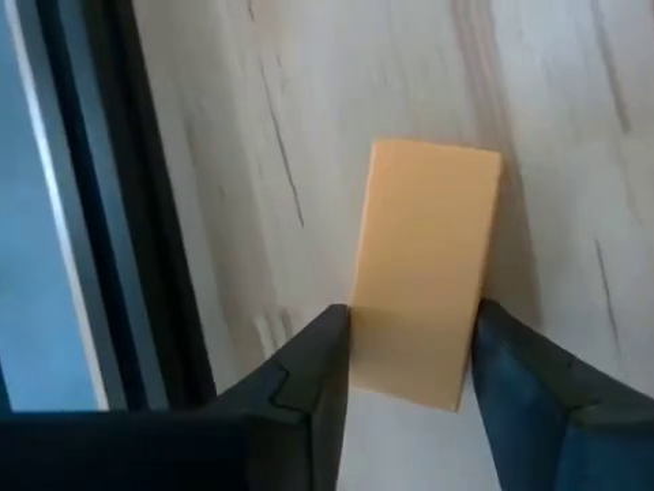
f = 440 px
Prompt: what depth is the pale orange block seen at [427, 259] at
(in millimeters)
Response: Close to 89 mm.

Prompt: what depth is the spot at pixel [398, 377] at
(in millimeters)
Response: Close to 93 mm.

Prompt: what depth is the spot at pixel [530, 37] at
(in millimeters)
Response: Close to 92 mm.

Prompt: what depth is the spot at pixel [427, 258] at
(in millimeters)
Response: Close to 89 mm.

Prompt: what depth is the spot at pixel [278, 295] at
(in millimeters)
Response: Close to 118 mm.

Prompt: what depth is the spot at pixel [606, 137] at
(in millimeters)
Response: Close to 89 mm.

